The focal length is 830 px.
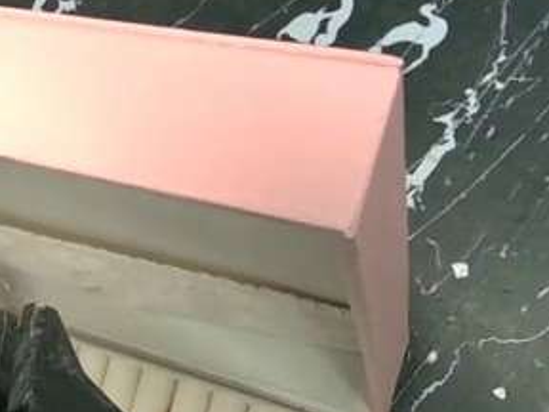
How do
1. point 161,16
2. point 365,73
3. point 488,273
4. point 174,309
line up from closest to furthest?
point 365,73
point 174,309
point 488,273
point 161,16

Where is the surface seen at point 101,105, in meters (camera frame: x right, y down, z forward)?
(-0.027, -0.016, 0.127)

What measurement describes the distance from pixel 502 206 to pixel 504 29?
0.241 ft

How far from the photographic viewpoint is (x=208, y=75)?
0.411ft

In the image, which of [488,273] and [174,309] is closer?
[174,309]

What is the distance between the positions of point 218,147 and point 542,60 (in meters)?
0.271

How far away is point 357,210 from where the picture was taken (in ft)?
0.384

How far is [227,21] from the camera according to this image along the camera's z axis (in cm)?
39.4

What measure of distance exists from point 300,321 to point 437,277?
124 millimetres

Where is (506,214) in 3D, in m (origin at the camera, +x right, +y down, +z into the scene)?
(0.087, 0.004, 0.356)

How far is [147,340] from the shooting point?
0.947ft

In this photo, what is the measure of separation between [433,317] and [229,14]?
0.162m

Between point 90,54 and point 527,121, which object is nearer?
point 90,54

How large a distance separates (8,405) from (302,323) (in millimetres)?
160

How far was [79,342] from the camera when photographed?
0.307 m

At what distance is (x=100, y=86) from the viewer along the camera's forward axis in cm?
12.8

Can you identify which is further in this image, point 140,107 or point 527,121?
point 527,121

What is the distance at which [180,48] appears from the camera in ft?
0.418

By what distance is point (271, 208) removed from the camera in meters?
0.119

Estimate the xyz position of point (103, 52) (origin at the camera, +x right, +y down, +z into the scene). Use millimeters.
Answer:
(-27, -24, 129)

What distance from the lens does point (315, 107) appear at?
0.399 ft

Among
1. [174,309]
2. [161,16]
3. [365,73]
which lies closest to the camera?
[365,73]

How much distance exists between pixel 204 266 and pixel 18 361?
12.8 centimetres
